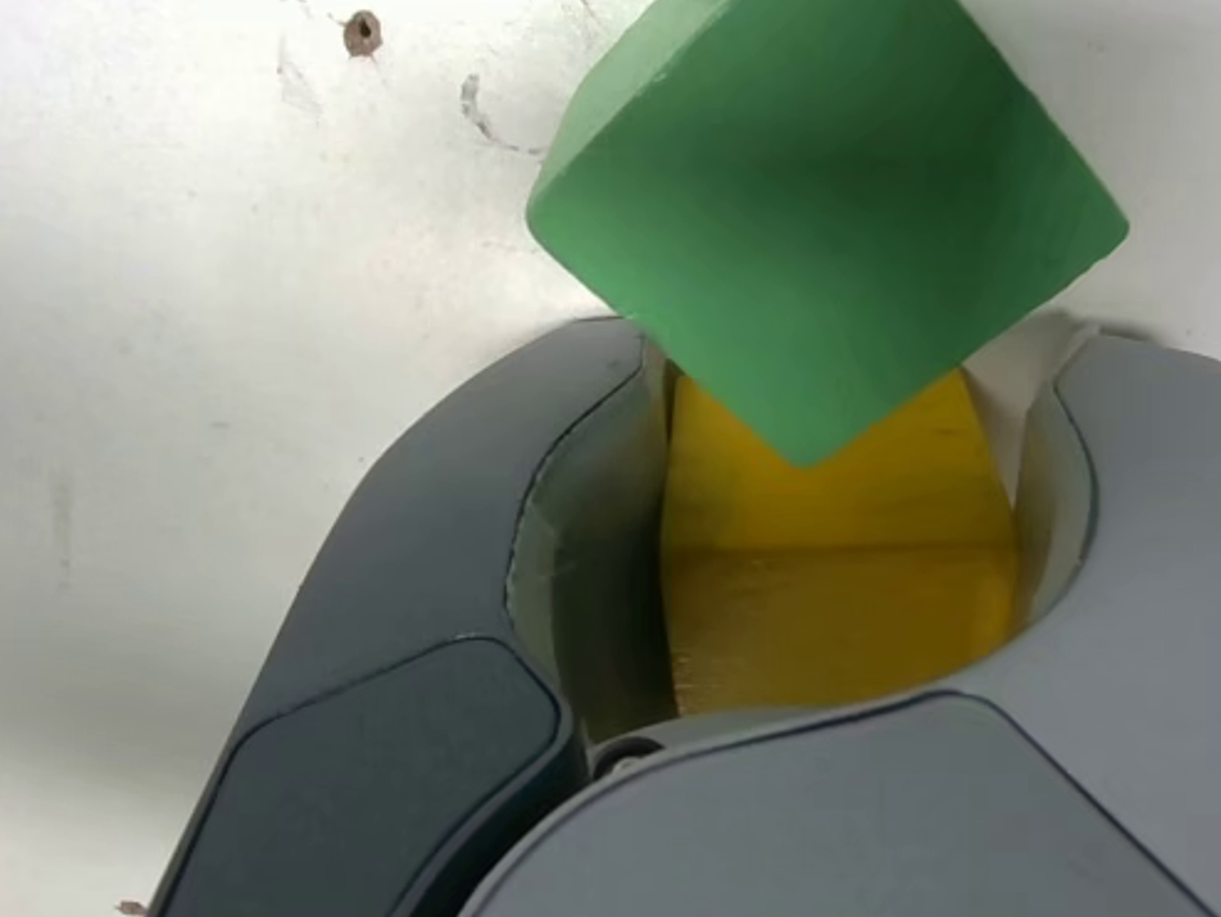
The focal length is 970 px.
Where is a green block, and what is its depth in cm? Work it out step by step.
Position in the image: (802, 171)
Edges: (629, 316), (980, 31)
Span in pixels = sqrt((980 - 629)**2 + (316 - 31)**2) = 452 px
Real span ~ 3.8 cm
Distance from the camera = focal length * real span / span in pixels = 970 * 3.8 / 452 = 8.2 cm
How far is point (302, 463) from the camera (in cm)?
15.4
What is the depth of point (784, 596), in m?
0.11
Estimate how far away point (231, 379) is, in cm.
14.6
